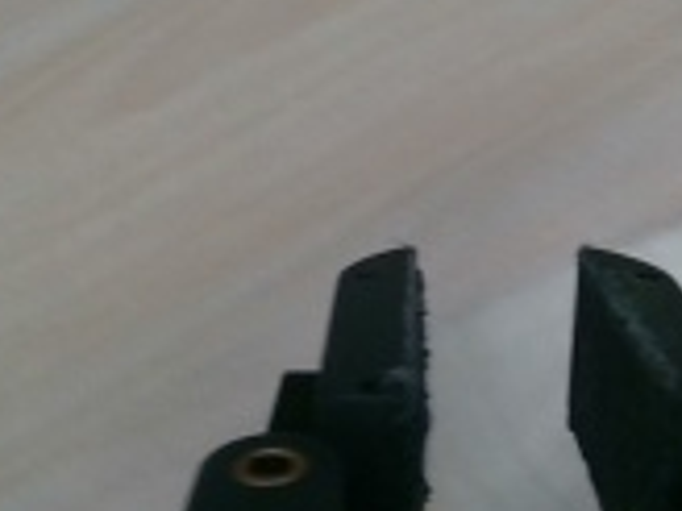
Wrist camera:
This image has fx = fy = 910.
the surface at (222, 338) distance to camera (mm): 163
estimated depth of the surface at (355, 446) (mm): 79
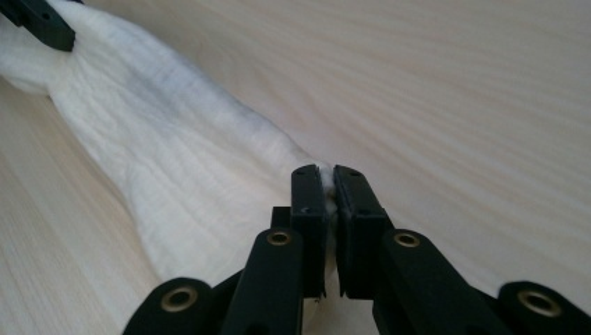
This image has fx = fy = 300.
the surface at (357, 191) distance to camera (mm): 83
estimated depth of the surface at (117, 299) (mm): 131
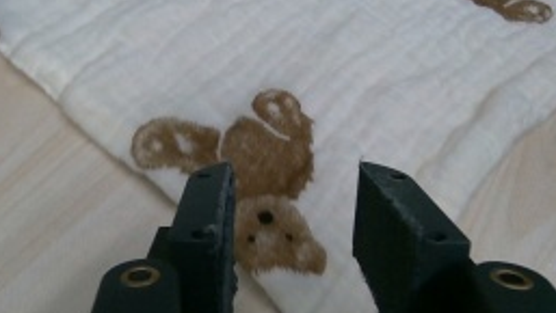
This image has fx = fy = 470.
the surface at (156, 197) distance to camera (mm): 160
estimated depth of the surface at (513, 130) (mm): 198
